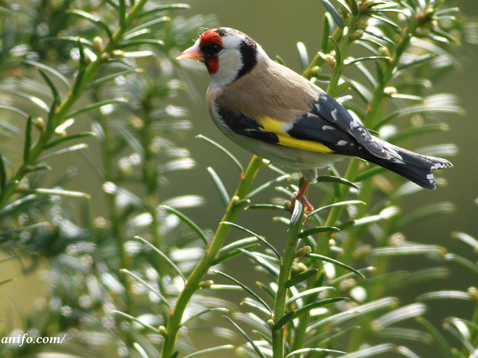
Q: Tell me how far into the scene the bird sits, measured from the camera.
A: Around 0.340 m
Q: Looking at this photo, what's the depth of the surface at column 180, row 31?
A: Around 0.336 m
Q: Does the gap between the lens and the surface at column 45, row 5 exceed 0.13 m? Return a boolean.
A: True
